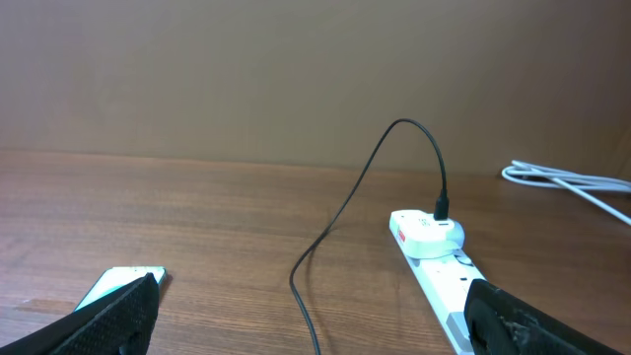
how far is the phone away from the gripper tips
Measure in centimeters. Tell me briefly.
Something like 33.2 centimeters.
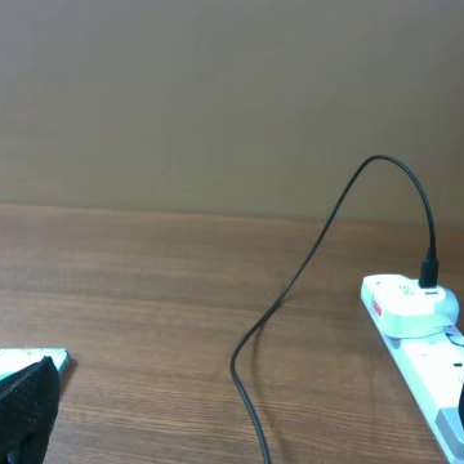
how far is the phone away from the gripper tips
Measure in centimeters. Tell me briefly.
Something like 33.3 centimeters.
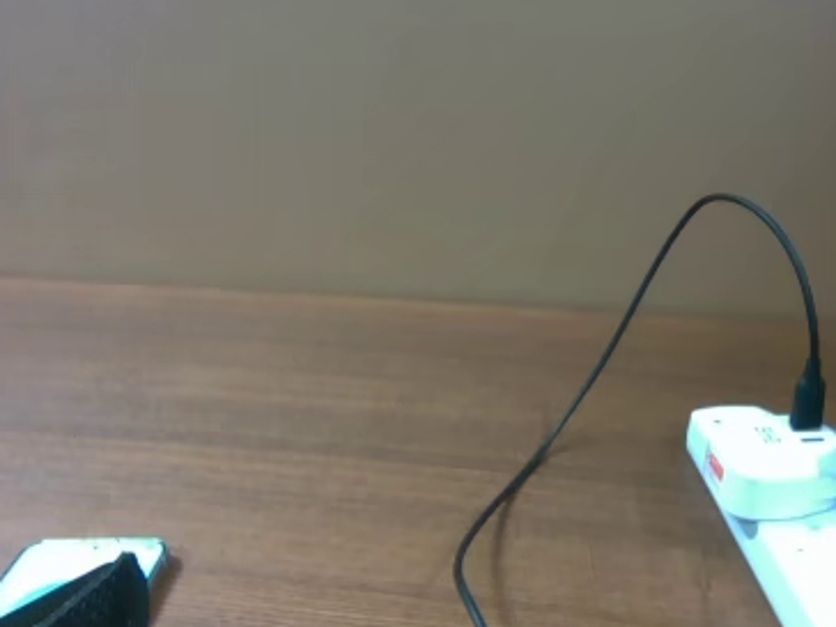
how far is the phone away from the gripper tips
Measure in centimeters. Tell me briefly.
Something like 33.3 centimeters.
